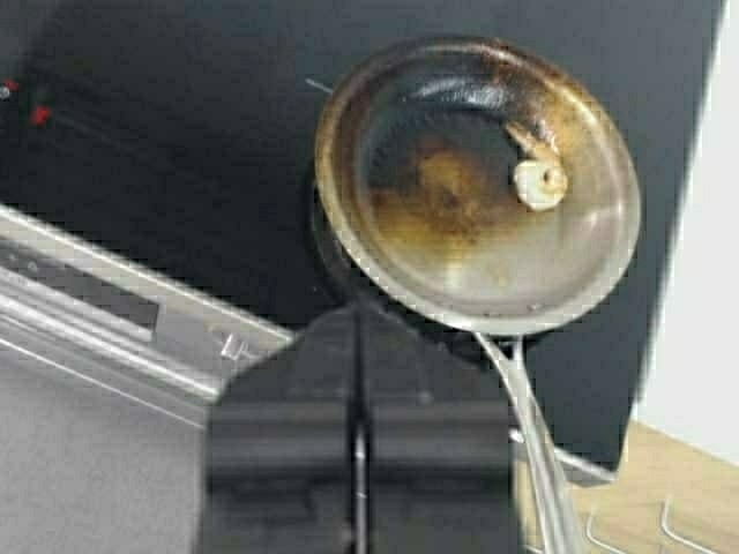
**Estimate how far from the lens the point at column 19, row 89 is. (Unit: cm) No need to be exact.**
Roughly 45 centimeters from the viewpoint.

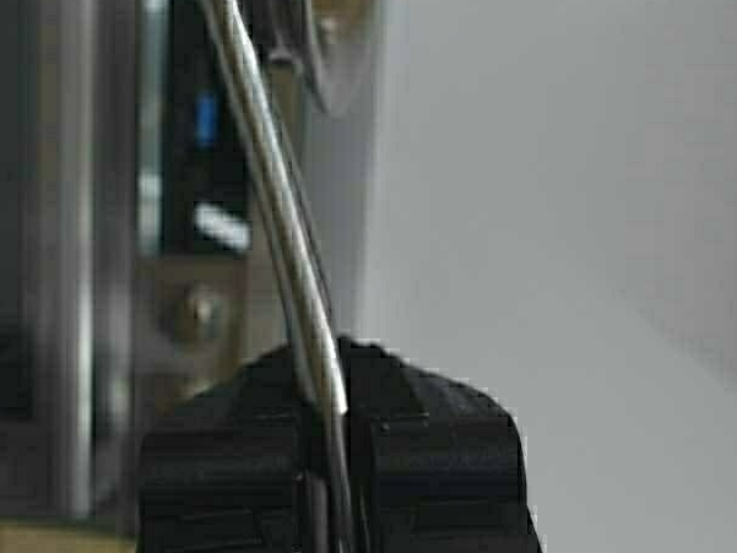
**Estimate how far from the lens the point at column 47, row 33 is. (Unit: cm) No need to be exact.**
Roughly 71 centimeters from the viewpoint.

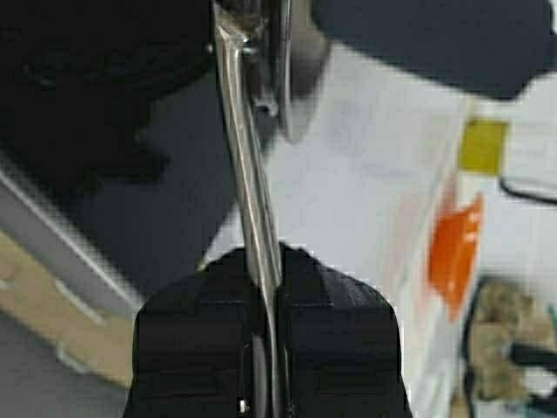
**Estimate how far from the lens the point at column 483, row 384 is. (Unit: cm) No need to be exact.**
Roughly 124 centimeters from the viewpoint.

